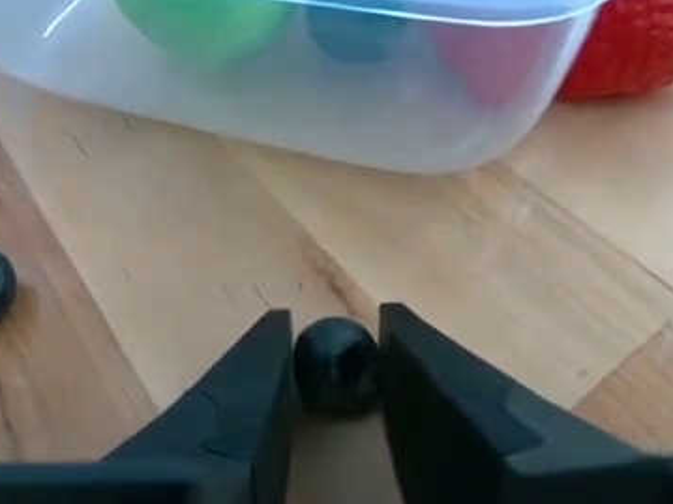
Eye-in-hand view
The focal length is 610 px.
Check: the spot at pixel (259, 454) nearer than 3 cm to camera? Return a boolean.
false
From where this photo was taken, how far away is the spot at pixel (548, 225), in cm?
about 12.5 cm
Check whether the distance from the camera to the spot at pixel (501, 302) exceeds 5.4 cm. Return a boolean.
true
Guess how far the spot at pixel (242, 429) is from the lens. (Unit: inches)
about 2.5 in
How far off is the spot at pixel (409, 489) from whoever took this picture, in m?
about 0.088 m
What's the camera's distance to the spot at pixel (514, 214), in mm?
about 126 mm
